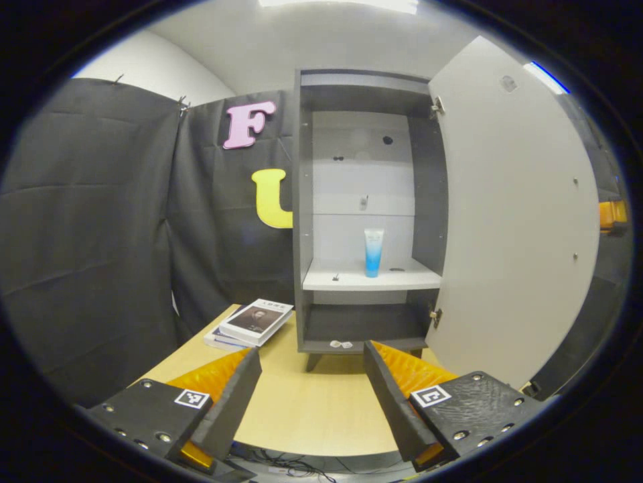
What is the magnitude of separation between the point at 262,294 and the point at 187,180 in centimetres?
82.5

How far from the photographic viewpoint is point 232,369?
104 millimetres

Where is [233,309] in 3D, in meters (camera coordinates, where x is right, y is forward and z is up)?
(-0.450, 0.985, -0.398)

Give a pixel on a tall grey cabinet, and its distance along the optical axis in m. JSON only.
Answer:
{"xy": [302, 201], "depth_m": 0.475}

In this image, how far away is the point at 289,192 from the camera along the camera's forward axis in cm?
99.8

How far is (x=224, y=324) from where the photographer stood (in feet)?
2.11

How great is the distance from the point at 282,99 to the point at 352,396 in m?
1.53

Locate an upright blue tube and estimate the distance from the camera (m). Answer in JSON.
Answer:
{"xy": [373, 251], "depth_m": 0.500}

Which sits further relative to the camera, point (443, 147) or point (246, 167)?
point (246, 167)

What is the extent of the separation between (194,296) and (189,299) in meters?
0.04

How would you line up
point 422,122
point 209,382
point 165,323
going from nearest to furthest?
1. point 209,382
2. point 422,122
3. point 165,323

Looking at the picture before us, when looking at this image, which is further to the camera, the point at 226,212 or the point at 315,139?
the point at 226,212

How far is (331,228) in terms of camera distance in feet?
2.39

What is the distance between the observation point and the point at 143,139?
729 mm

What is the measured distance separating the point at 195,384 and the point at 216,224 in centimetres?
106.0

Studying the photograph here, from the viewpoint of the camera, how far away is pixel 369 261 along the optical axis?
50.9 centimetres

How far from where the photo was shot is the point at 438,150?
1.449 ft

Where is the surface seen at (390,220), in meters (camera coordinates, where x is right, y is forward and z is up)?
(0.237, 0.707, 0.082)

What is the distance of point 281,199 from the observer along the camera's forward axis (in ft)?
3.29

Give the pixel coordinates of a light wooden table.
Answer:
(311, 409)
